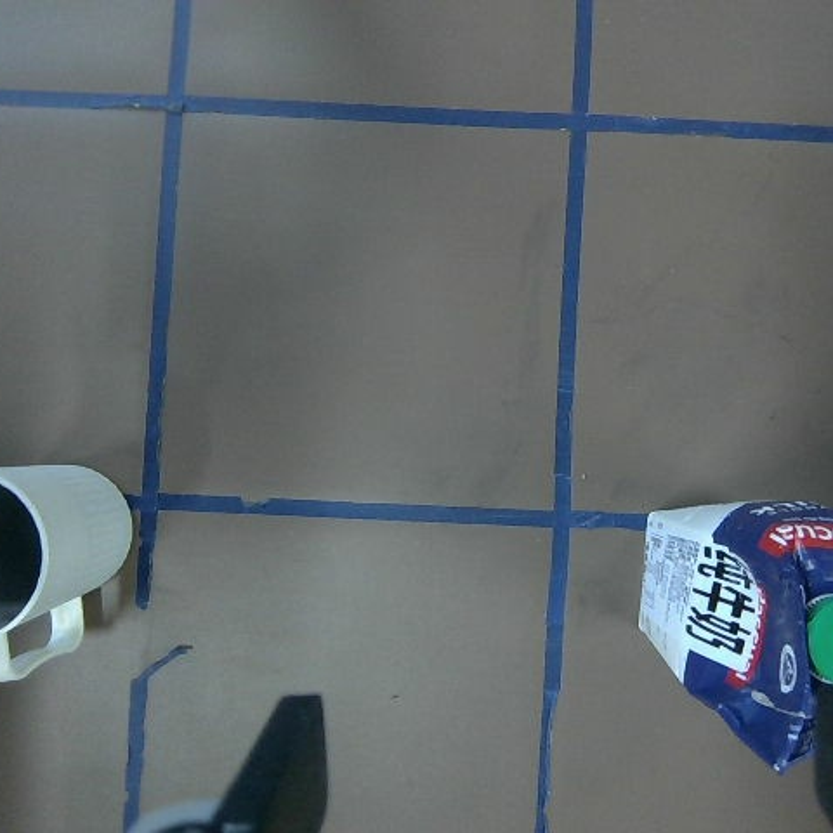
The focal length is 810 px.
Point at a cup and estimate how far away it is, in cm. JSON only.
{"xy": [21, 568], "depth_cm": 46.3}
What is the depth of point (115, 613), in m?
0.476
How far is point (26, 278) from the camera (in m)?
0.477
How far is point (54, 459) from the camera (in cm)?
47.6
